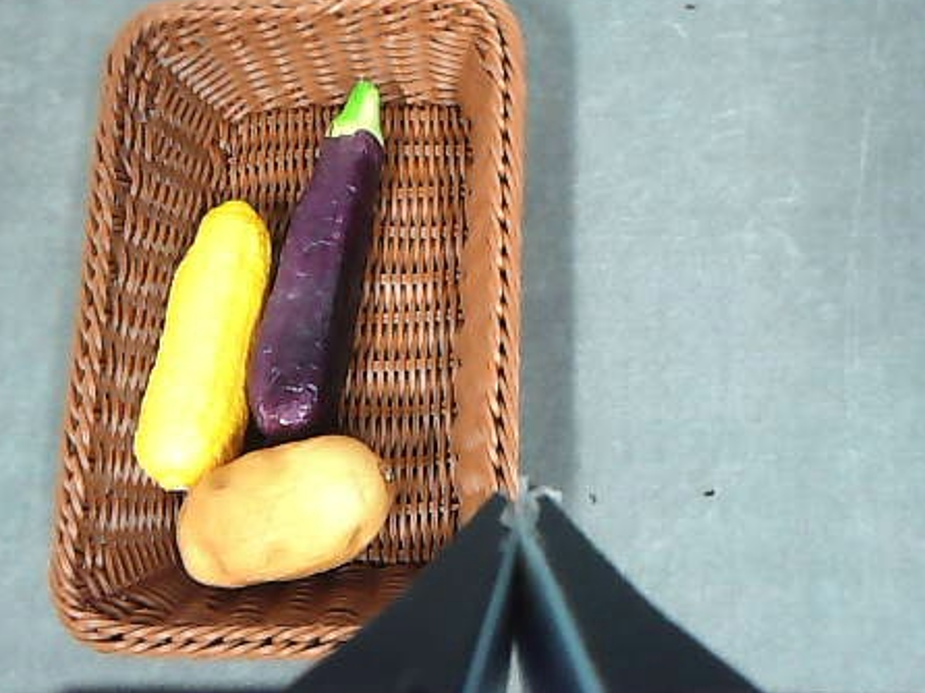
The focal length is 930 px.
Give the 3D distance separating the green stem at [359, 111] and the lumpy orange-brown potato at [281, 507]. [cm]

18.4 cm.

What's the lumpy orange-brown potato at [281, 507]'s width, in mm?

53 mm.

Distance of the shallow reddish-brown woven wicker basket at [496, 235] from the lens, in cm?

40.3 cm.

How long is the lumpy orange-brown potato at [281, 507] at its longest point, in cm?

8.6 cm.

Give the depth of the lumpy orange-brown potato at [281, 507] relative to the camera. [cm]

37.3 cm.

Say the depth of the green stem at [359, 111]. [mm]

433 mm.

